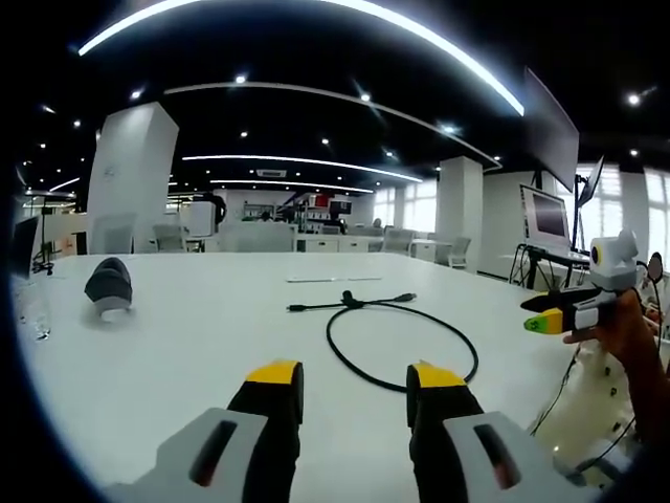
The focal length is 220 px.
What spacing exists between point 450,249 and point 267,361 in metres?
3.73

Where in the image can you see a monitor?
(544, 215)

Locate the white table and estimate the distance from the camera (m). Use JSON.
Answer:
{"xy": [199, 335], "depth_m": 0.253}

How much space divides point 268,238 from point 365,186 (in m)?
5.22

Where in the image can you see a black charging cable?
(348, 303)

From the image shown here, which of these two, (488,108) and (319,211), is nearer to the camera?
(488,108)

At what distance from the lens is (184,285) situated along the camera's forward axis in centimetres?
45.9

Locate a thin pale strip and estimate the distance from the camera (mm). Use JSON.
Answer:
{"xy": [335, 279], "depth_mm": 651}

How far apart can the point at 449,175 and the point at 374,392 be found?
16.775 feet

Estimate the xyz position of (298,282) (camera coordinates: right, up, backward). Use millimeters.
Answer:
(-141, -66, -596)

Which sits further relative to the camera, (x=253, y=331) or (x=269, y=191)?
(x=269, y=191)

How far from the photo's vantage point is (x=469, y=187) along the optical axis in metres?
4.04

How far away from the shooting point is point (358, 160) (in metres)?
5.27

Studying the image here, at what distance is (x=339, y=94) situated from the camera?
2344 millimetres

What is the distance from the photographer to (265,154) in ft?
15.02

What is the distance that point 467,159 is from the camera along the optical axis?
3.98 meters

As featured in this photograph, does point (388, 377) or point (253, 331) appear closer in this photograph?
point (388, 377)

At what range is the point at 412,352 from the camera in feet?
0.89

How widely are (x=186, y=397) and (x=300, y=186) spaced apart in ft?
19.98

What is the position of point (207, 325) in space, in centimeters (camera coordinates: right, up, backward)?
(-22.6, -10.6, -28.7)

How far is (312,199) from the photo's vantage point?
5.45 meters
